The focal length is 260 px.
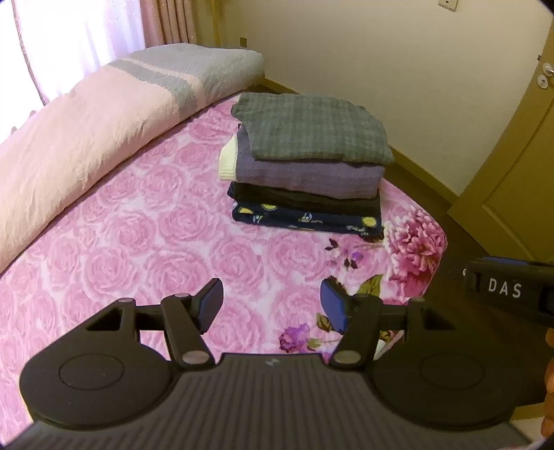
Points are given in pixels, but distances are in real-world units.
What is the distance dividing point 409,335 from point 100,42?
6.466 ft

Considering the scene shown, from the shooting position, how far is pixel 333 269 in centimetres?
48.4

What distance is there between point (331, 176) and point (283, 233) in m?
0.166

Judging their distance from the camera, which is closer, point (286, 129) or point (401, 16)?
point (286, 129)

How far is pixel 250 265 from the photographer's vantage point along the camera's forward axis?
0.493 meters

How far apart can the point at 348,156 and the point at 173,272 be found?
396 millimetres

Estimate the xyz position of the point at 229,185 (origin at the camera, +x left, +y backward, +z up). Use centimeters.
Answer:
(10.1, -60.5, 7.6)

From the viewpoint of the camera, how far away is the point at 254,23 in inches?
62.34

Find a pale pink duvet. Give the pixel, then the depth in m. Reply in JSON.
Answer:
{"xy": [69, 149], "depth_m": 0.556}

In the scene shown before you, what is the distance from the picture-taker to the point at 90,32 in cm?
100.5

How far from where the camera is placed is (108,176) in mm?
631

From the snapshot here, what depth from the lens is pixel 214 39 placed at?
1849 mm

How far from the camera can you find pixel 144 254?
19.74 inches

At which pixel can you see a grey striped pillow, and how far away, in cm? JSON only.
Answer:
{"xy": [194, 69], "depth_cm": 71.5}

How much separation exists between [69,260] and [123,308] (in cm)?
60.1

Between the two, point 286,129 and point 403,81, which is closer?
point 286,129

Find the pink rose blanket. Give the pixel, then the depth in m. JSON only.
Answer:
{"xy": [139, 242], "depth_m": 0.518}

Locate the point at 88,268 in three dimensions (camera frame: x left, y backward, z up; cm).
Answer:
(42.3, -47.5, -12.0)

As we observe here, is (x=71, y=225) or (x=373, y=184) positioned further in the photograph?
(x=71, y=225)

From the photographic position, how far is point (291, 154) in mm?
418
